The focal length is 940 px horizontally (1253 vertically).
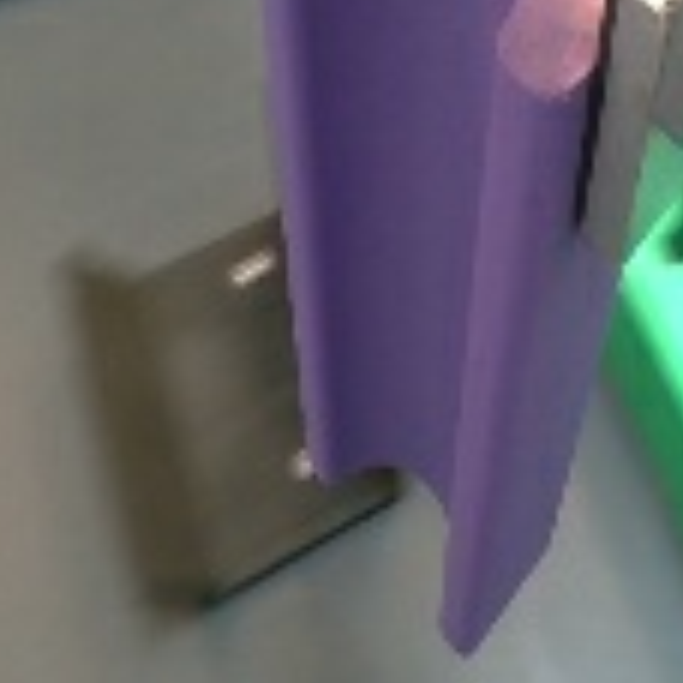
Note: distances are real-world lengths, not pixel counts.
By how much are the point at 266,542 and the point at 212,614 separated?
0.092 feet

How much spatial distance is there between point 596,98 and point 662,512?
290 mm

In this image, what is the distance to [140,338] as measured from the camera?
1.326 ft

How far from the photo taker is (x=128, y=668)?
365 mm

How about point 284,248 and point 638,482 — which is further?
point 284,248

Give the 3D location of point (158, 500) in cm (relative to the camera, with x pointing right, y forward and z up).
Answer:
(-6.8, 36.4, -4.4)

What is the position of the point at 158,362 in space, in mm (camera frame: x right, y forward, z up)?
(-76, 405, -6)

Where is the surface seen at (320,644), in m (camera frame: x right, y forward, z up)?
(-0.007, 0.365, -0.085)

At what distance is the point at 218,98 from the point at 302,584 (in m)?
0.196

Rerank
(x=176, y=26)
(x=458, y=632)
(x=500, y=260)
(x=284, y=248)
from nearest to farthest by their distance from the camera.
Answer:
1. (x=500, y=260)
2. (x=458, y=632)
3. (x=284, y=248)
4. (x=176, y=26)

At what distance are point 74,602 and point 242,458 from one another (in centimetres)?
7.4

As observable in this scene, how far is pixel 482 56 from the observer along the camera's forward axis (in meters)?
0.150

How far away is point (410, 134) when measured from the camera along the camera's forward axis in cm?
17.0

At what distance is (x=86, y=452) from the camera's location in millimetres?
401

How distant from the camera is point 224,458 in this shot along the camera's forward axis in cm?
38.9

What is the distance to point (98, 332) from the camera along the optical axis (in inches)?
15.16

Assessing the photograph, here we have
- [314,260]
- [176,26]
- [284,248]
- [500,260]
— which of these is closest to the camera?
[500,260]

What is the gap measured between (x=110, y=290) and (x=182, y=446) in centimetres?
5.9

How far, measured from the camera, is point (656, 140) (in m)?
0.111

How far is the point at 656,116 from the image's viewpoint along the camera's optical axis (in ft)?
0.353

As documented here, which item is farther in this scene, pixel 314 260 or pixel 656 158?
pixel 314 260

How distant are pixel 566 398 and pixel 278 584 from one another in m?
0.224
